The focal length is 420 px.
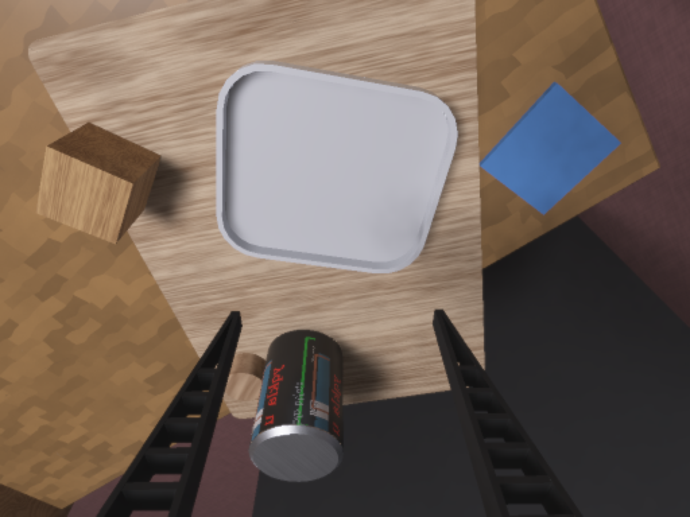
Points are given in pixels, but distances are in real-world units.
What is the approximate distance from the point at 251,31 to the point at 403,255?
0.643 feet

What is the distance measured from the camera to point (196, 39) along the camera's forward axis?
261 millimetres

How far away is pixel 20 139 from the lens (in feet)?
0.974

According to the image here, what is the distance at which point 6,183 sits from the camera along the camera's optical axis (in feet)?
1.035

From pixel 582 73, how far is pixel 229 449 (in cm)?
171.6

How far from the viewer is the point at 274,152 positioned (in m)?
0.299

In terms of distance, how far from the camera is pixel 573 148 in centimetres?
30.0

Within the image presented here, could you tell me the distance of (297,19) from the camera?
256 mm

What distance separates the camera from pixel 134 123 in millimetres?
289

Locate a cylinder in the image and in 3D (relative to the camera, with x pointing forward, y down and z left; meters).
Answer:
[245, 377], at (0.397, 0.113, 0.094)

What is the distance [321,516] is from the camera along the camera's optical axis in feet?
2.448

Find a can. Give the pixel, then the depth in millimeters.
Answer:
(299,408), 320 millimeters

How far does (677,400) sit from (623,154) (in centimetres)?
39.2

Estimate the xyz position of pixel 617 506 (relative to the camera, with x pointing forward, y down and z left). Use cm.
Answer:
(48.9, 29.0, -31.9)

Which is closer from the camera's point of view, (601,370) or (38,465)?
(38,465)

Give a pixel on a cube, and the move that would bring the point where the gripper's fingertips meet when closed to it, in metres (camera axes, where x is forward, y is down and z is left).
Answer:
(96,182), offset (0.098, -0.070, 0.151)

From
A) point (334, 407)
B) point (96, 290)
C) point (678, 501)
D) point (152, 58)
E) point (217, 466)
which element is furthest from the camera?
point (217, 466)

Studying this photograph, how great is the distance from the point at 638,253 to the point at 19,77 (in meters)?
1.338

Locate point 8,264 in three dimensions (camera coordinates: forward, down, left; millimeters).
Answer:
(356, 5, 286)

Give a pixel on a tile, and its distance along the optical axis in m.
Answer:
(549,150), 0.301 m

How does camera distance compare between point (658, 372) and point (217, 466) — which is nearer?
point (658, 372)

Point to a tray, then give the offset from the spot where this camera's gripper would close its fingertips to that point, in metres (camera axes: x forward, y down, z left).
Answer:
(329, 166), offset (0.144, -0.090, 0.008)
